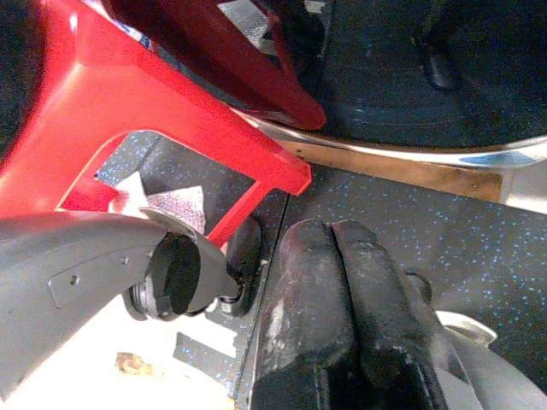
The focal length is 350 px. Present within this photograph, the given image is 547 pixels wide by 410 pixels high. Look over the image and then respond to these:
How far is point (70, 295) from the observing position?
189 mm

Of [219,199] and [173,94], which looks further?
[219,199]

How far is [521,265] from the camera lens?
0.556 m

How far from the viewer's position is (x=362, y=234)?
0.080 meters

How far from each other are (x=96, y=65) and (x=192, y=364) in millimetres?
621

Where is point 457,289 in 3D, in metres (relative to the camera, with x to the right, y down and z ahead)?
(0.313, 0.152, 0.583)

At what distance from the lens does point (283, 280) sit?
6.9 cm

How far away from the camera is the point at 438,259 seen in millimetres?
597

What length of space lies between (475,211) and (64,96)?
0.614 m

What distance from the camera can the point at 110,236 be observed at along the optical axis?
0.234 metres

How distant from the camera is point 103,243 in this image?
0.223 meters

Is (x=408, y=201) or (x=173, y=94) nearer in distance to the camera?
(x=173, y=94)

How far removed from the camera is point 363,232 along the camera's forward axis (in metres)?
0.082

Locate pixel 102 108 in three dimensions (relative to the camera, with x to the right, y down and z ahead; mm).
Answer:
(-134, -72, 261)

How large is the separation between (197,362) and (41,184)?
1.762ft

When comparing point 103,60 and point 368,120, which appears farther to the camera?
point 368,120

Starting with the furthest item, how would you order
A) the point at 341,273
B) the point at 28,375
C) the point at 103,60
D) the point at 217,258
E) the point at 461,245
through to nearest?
1. the point at 461,245
2. the point at 217,258
3. the point at 103,60
4. the point at 28,375
5. the point at 341,273

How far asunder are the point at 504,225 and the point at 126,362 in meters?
0.801

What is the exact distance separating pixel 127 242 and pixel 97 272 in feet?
0.128

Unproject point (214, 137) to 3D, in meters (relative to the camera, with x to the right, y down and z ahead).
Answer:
(-0.066, -0.069, 0.369)

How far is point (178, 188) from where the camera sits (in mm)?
736

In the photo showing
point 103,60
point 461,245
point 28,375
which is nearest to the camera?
point 28,375

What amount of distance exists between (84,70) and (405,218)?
54.7 cm
